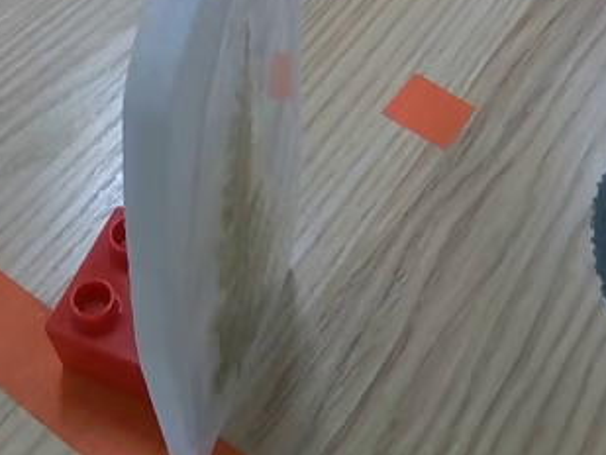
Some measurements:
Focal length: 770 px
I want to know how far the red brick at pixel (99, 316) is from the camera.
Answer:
~150 millimetres.
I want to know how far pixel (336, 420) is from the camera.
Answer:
~166 millimetres.
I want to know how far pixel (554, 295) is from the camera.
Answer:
~188 millimetres.
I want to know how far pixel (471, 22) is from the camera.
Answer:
~233 millimetres.
